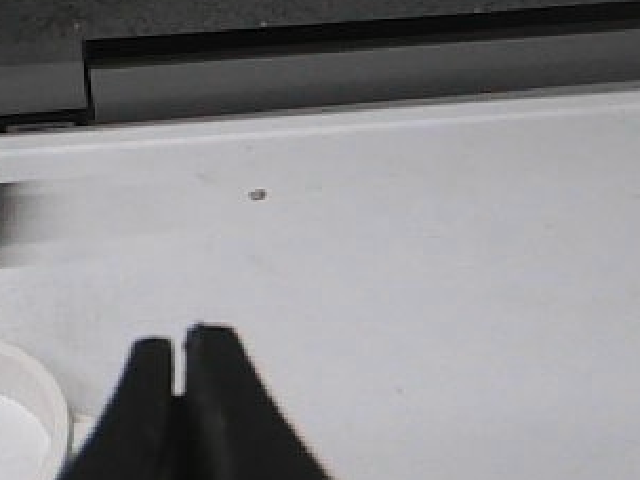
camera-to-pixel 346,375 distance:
40 cm
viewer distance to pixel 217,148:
56 cm
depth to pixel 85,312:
43 cm
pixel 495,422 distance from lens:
39 cm
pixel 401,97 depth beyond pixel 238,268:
15 cm
